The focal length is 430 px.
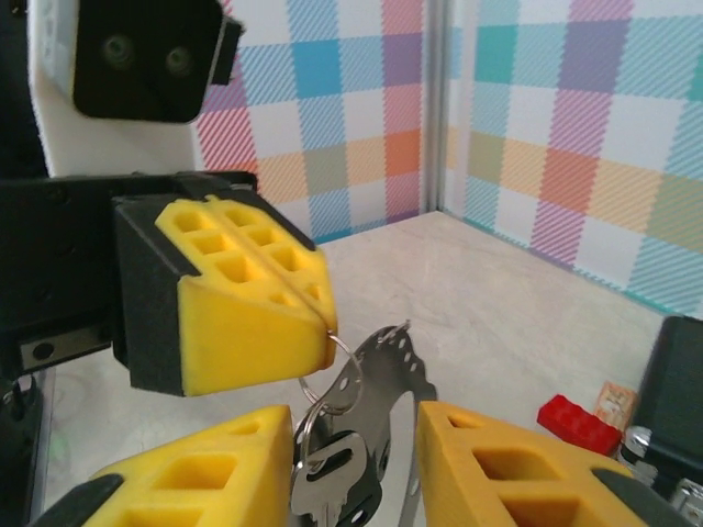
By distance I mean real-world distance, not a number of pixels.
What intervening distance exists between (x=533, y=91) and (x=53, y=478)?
2.597 ft

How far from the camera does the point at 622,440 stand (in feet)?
1.129

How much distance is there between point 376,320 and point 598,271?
14.23 inches

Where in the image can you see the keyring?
[385, 368]

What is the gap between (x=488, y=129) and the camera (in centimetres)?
78.0

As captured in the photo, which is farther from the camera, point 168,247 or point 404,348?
point 404,348

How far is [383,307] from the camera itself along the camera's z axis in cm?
60.9

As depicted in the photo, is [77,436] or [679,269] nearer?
[77,436]

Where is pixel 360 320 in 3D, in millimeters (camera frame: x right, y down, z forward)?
(20, 75, 588)

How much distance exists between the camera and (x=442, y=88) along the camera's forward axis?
0.834 meters

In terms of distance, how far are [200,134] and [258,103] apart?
0.107 metres

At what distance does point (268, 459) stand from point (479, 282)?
2.035ft

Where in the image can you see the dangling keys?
[330,493]

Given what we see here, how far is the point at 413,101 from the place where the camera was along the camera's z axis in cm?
84.5

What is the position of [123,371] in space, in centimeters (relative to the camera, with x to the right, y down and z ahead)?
(-27.2, 13.0, 52.3)

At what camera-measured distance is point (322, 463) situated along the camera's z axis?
0.390 feet

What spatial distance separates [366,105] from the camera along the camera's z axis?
0.798 metres

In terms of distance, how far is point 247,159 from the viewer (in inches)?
28.73

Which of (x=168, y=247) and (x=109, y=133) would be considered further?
(x=109, y=133)
